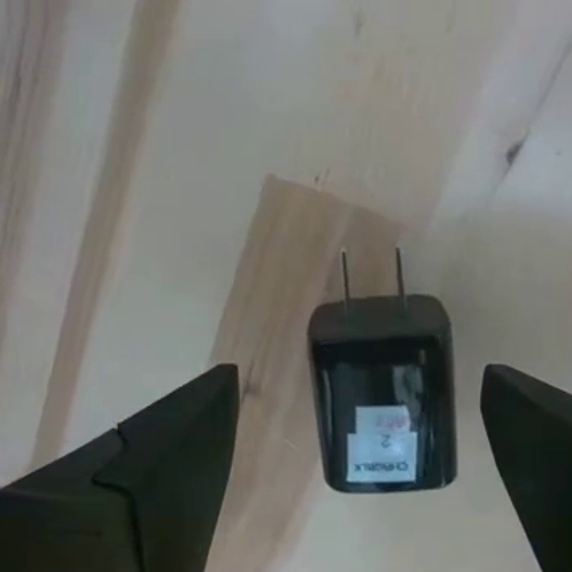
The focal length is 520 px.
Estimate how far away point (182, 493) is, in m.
0.073
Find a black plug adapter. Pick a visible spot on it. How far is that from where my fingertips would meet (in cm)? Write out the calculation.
Where the fingertips would meet: pixel (362, 382), depth ≈ 10.9 cm
Black plug adapter: pixel (382, 390), depth ≈ 11.1 cm
Forward = object depth - fingertip depth = 11.1 - 10.9 = 0.2 cm
Right of the fingertips ≈ 0.4 cm
Down from the fingertips ≈ 0.2 cm
Straight-line distance = √(forward² + right² + down²) = √(0.2² + 0.4² + 0.2²) = 0.5 cm
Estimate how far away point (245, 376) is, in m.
0.149
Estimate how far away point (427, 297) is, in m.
0.132
